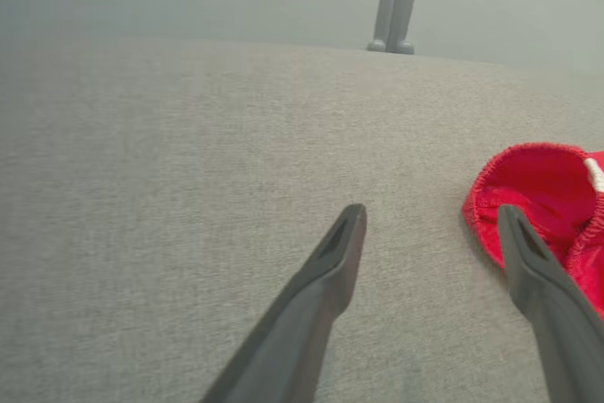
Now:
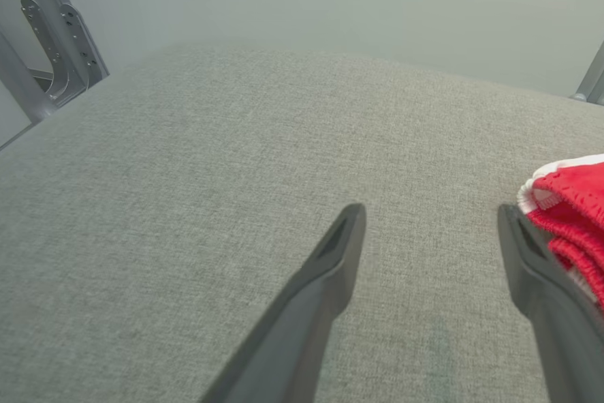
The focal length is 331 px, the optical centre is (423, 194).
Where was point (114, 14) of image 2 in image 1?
out of view
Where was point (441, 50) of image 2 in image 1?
[218, 12]
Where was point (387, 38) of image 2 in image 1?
[149, 7]
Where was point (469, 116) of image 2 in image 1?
[198, 84]
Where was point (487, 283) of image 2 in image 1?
[194, 238]
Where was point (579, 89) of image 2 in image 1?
[376, 35]
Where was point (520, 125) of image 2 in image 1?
[255, 84]
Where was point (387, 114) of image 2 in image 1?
[97, 98]
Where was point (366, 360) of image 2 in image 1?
[62, 336]
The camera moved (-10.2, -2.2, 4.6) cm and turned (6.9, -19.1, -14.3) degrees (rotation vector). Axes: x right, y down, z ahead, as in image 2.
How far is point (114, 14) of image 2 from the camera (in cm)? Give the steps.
In image 1: out of view, so can't triangulate
Depth: about 58.0 cm
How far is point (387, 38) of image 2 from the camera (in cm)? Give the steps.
In image 1: (149, 7)
Lens distortion: too large to triangulate
Depth: about 59.9 cm
